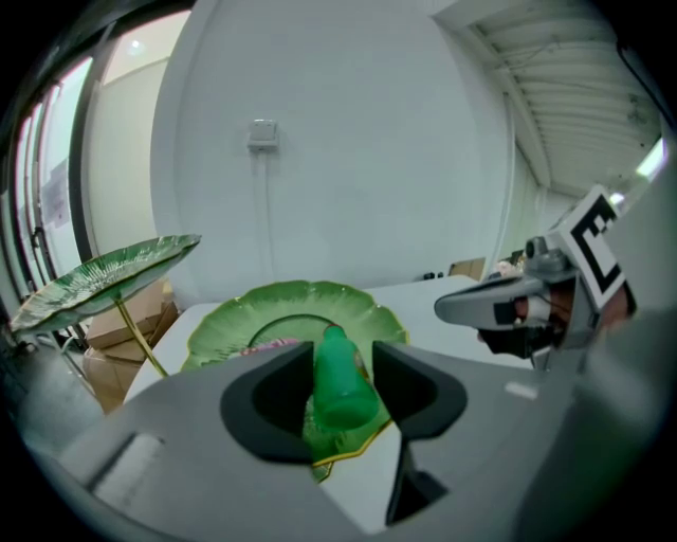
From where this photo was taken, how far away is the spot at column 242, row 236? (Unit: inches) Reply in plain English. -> From where the picture was taken, the spot at column 242, row 236 is about 18.1 inches away.
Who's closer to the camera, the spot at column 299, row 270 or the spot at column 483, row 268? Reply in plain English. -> Of the spot at column 299, row 270 and the spot at column 483, row 268, the lower depth value goes to the spot at column 299, row 270.
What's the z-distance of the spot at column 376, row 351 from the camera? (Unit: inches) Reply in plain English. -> The distance between the lens and the spot at column 376, row 351 is 3.5 inches.
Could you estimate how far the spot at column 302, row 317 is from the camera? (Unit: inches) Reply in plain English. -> The image puts the spot at column 302, row 317 at a depth of 7.4 inches.
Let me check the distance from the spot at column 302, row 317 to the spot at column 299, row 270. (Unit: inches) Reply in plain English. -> Taking depth into account, the spot at column 302, row 317 and the spot at column 299, row 270 are 15.7 inches apart.
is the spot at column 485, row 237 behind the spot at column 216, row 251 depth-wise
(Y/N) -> Y.
